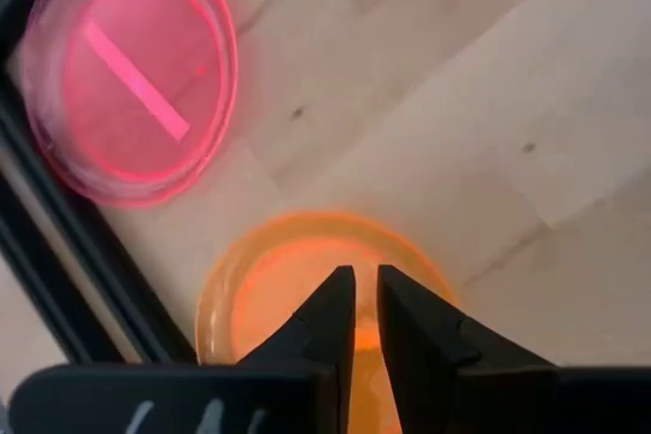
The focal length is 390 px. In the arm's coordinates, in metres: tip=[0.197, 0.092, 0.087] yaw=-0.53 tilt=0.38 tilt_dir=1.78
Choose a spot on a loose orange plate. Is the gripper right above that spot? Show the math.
Loose orange plate: at (301, 277)
Spot straight below the gripper: (397, 243)
Offset right in the picture ≈ -0.055 m
Offset up in the picture ≈ -0.022 m
Picture right, in the arm's axes = (cos(yaw), sin(yaw)) = (cos(-0.53), sin(-0.53)) = (0.863, -0.506)
Picture up, in the arm's axes = (-sin(yaw), cos(yaw)) = (0.506, 0.863)
Move = offset right * picture right + offset up * picture up = -0.055 * (0.863, -0.506) + (-0.022) * (0.506, 0.863) = (-0.059, 0.009) m
Goal = tip + move = (0.197, 0.092) + (-0.059, 0.009) = (0.138, 0.101) m
Length of the move = sqrt((-0.059)^2 + 0.009^2) = 0.060 m
Lined up (within 0.02 m)? 0.060 >= 0.02, so no
